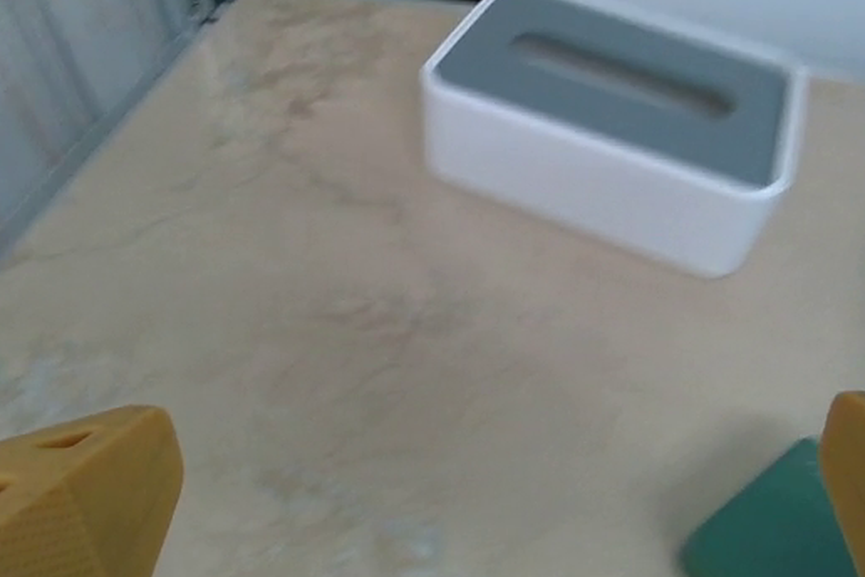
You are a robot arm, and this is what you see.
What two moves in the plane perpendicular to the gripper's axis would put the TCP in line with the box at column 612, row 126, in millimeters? Right: 52 millimeters; down: 35 millimeters.
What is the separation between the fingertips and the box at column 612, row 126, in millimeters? 227 millimeters.
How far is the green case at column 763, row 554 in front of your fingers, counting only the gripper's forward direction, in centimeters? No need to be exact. 7 centimeters.
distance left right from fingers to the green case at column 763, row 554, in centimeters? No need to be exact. Right: 9 centimeters.
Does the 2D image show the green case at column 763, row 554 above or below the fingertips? Below.
